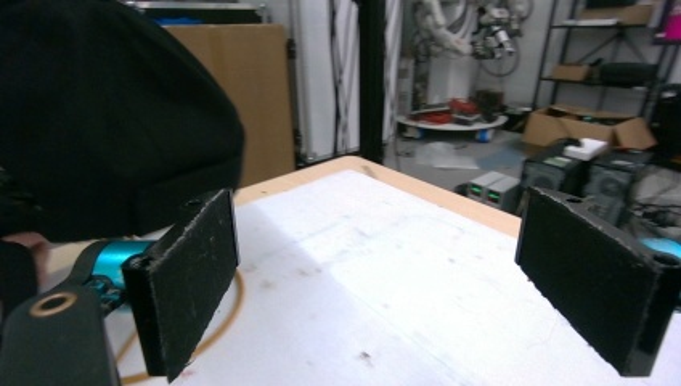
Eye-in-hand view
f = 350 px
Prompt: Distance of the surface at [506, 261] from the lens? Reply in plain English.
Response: Along the camera's viewing axis, the surface at [506, 261] is 376 mm out.

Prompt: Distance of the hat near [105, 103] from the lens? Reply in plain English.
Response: Along the camera's viewing axis, the hat near [105, 103] is 190 mm out.

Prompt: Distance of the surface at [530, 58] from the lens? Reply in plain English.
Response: Along the camera's viewing axis, the surface at [530, 58] is 2916 mm out.

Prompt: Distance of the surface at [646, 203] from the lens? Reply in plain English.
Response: Along the camera's viewing axis, the surface at [646, 203] is 1730 mm out.

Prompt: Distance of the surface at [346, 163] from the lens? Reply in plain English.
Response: Along the camera's viewing axis, the surface at [346, 163] is 702 mm out.

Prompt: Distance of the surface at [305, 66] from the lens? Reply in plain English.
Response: Along the camera's viewing axis, the surface at [305, 66] is 1813 mm out.

